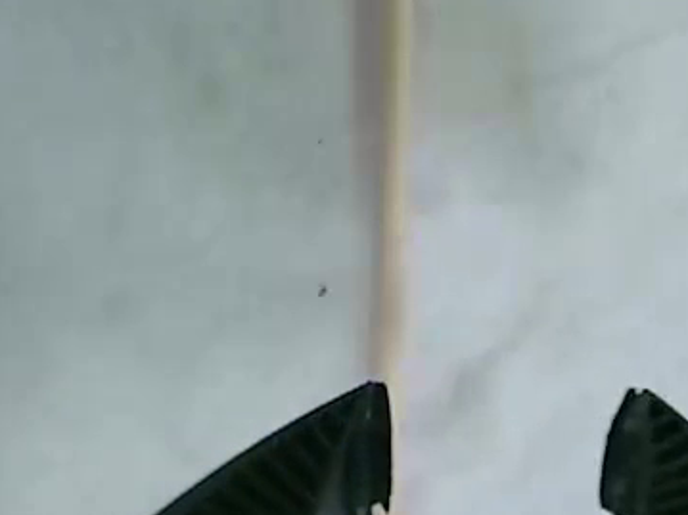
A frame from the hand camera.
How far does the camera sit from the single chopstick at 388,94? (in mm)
159
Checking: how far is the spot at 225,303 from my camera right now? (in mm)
164
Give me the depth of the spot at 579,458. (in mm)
173
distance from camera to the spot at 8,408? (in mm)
166
